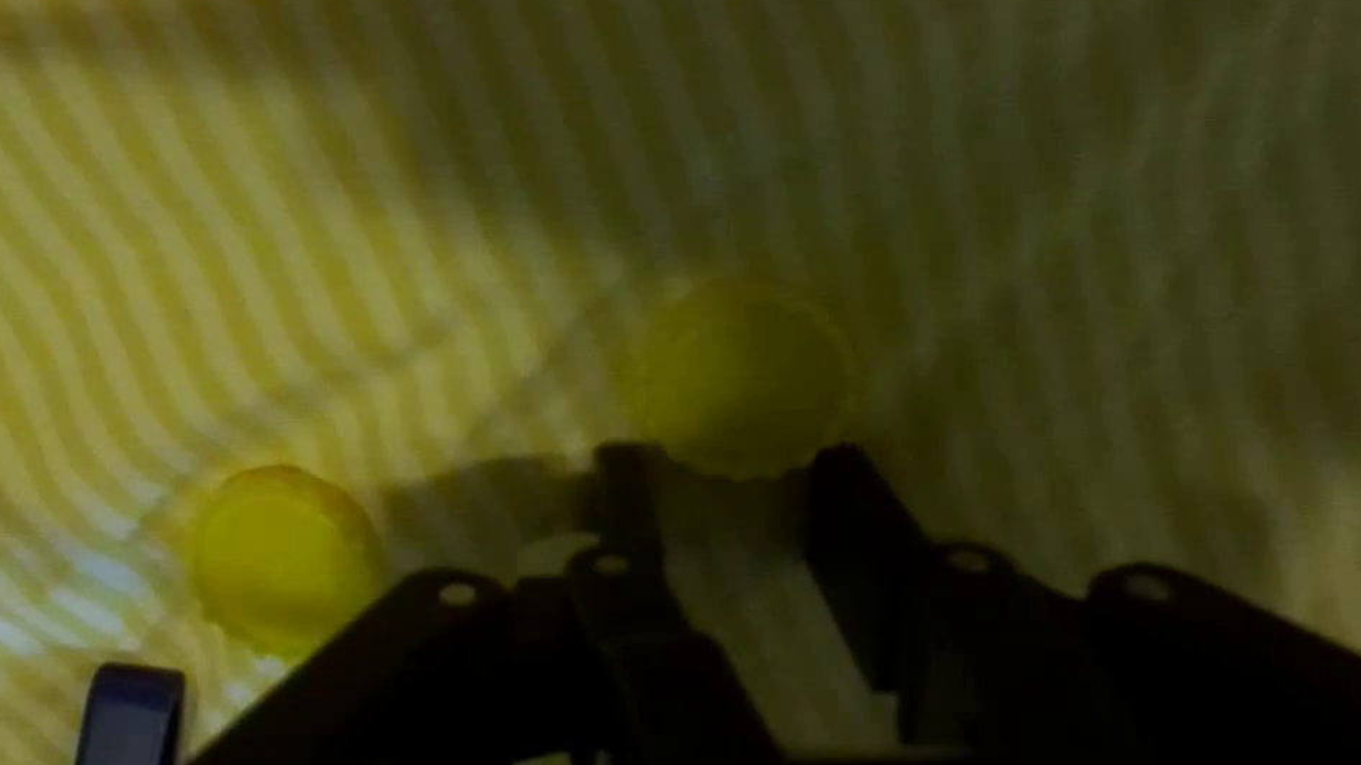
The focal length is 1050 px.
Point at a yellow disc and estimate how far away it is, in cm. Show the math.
Pixel: (741, 370)
Edges: (639, 346), (848, 416)
Size in pixels = √((848 − 639)² + (416 − 346)²) = 220 px
Actual size ≈ 3.2 cm
Depth = focal length × actual size / size in pixels = 1050 × 3.2 / 220 = 15.3 cm
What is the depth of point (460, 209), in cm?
14.5
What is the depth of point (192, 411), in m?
0.158
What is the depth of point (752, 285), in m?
0.148
